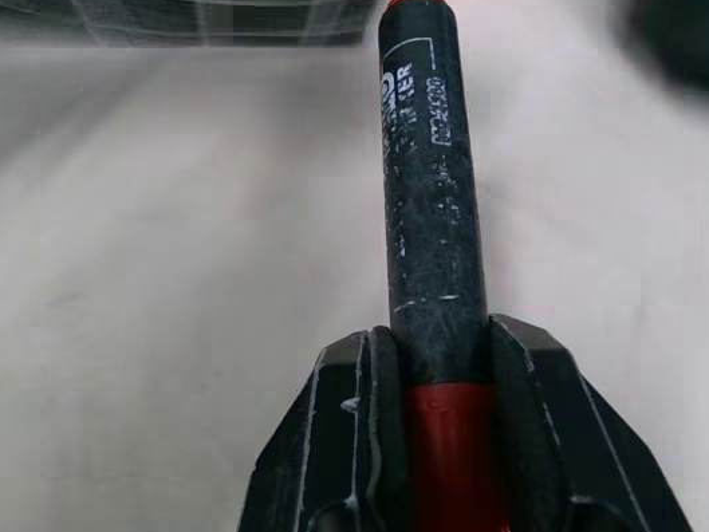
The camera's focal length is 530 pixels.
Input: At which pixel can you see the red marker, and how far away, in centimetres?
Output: <432, 298>, 9.2 cm
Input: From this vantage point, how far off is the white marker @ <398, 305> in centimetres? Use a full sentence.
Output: The camera can't see the white marker from here.
